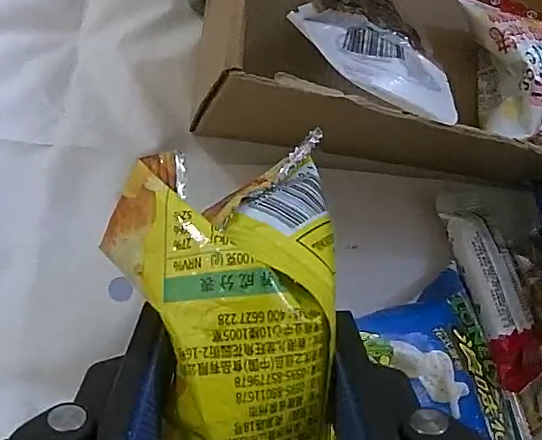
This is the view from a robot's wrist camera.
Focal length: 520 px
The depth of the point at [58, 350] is 0.192 m.
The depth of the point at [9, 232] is 0.199 m.
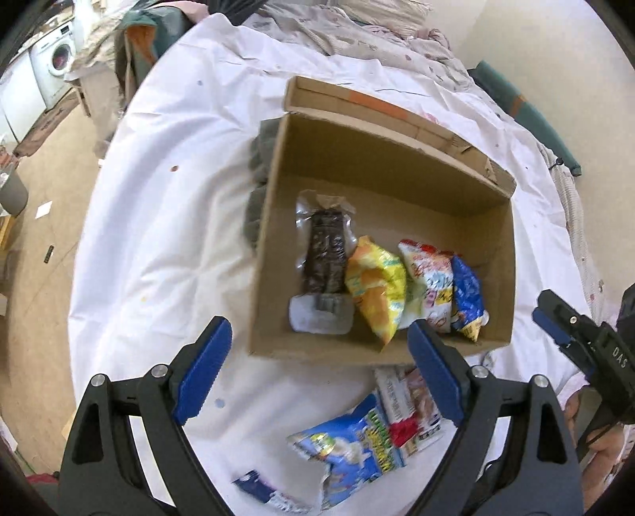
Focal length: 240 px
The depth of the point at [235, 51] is 0.358 m.
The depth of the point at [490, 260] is 0.257 m.
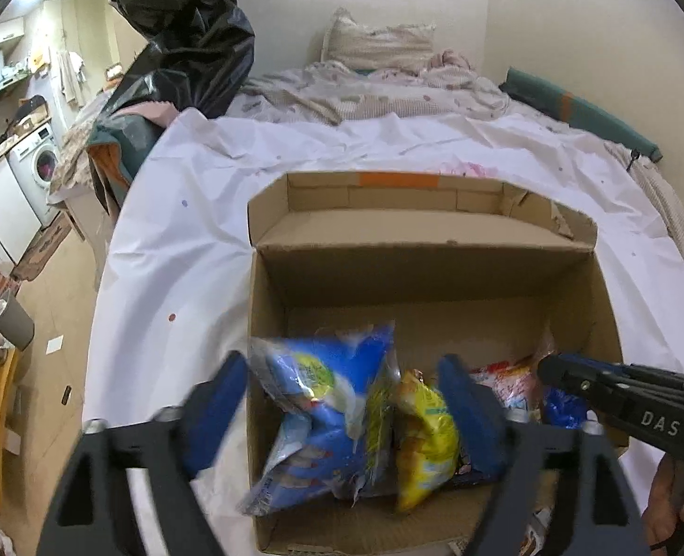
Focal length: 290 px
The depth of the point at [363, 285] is 0.219 m.
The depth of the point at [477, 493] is 0.153 m.
